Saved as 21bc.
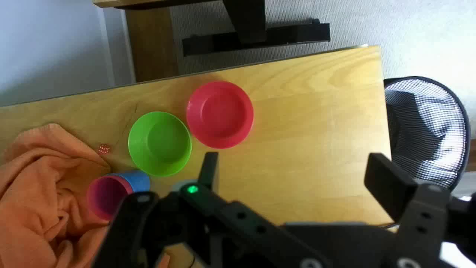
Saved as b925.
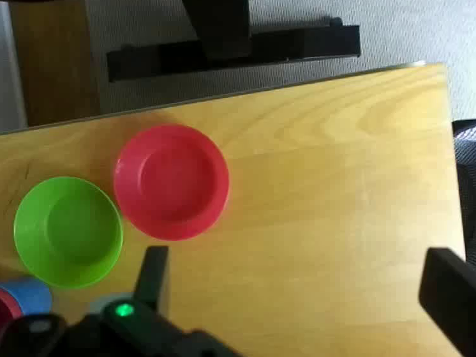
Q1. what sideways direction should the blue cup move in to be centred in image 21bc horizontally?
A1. right

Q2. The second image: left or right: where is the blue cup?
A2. left

